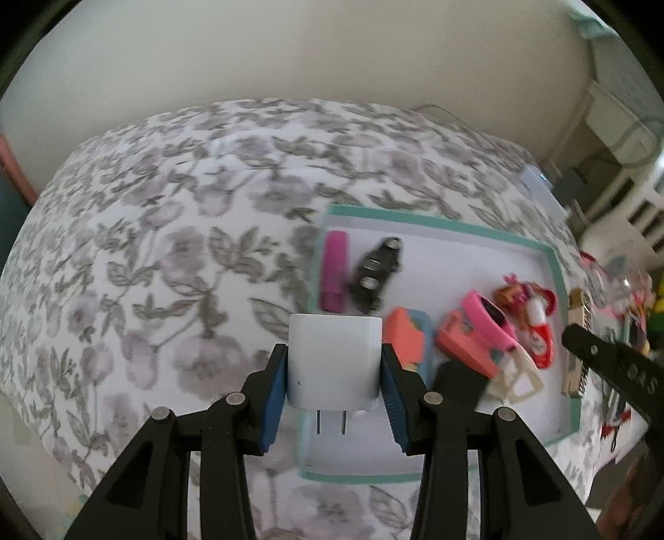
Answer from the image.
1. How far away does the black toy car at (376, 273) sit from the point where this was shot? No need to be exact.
20 cm
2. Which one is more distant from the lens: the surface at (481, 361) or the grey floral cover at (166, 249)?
The grey floral cover at (166, 249)
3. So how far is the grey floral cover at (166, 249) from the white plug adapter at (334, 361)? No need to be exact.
25 cm
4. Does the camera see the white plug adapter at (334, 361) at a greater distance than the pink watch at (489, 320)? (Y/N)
N
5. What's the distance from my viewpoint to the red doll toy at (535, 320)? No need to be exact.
19 cm
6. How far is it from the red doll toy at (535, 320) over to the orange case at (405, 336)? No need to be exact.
14 cm
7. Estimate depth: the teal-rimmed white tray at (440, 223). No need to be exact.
24 cm
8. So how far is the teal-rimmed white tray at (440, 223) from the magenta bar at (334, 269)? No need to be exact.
12 cm
